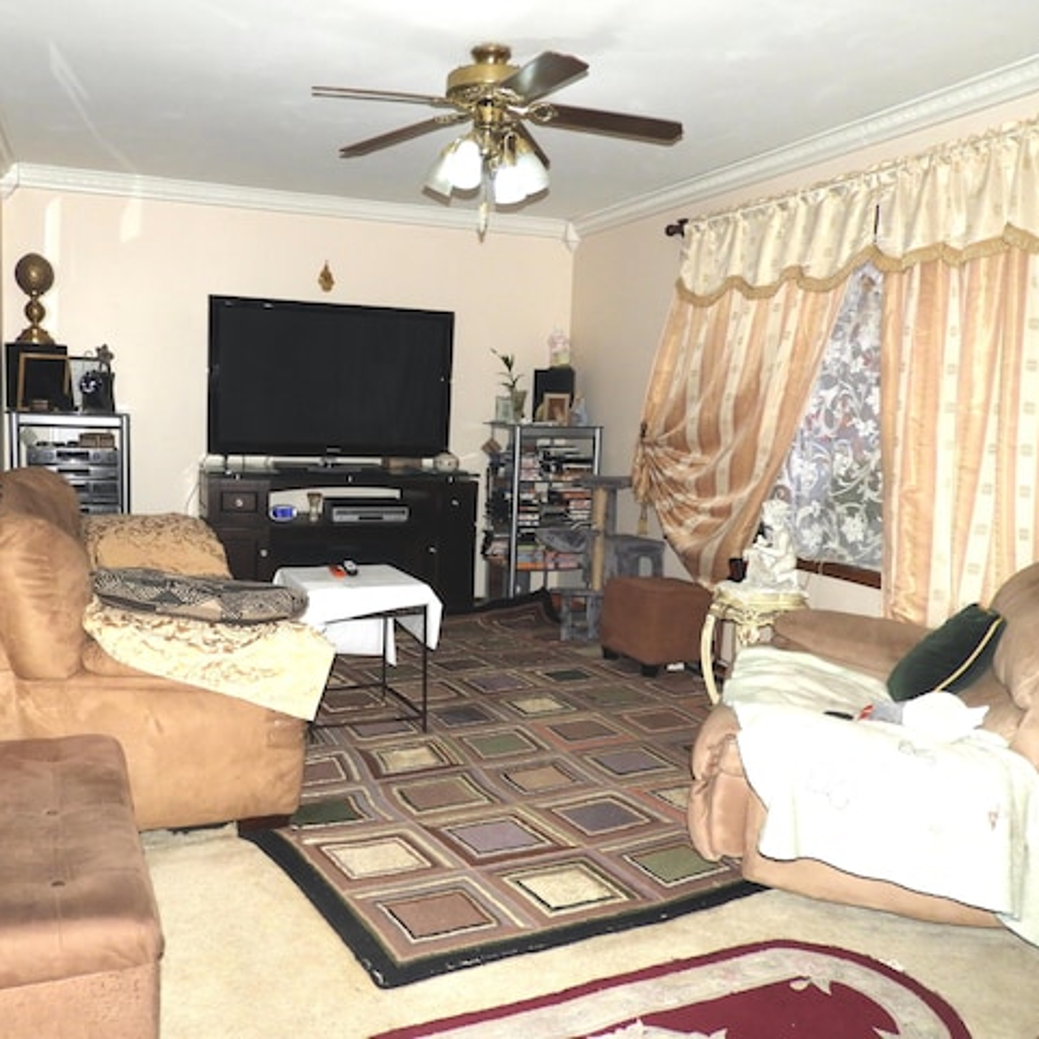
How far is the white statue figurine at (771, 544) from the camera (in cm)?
398.4
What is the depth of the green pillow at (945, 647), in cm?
278.1
